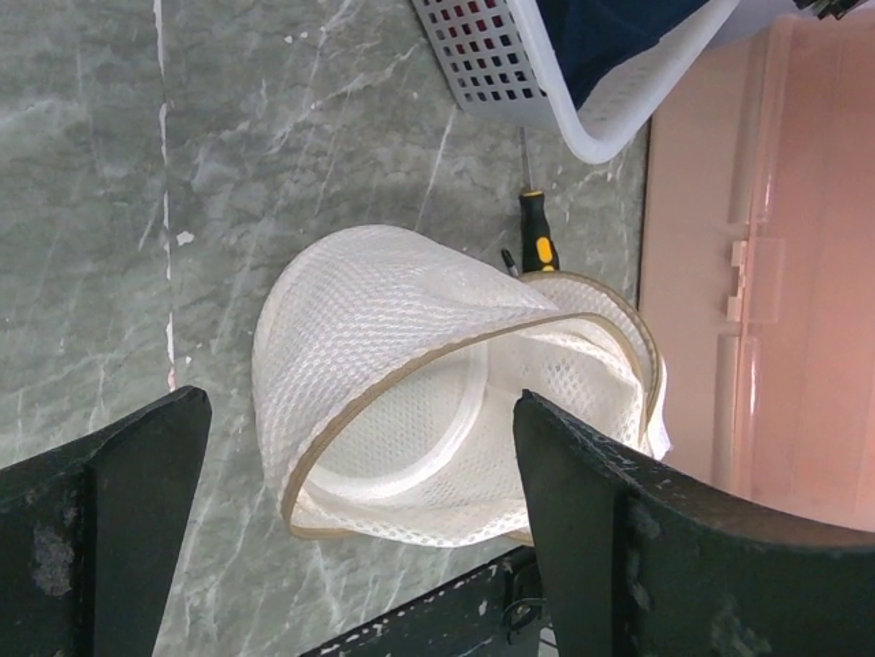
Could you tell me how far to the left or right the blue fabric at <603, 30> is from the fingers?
140 mm to the right
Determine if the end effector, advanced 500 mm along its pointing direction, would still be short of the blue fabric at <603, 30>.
no
